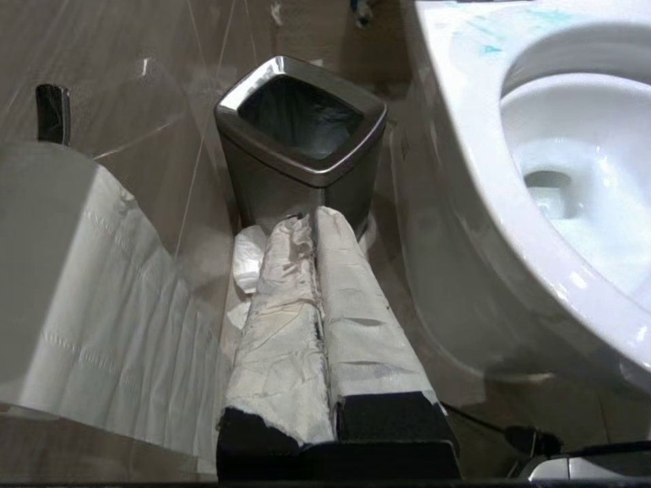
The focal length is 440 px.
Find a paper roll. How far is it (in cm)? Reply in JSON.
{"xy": [2, 271], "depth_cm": 16.6}
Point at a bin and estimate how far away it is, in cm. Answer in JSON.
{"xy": [301, 128], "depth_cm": 73.8}
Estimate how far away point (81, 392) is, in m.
0.180
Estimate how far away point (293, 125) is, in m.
0.740
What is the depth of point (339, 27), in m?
0.954
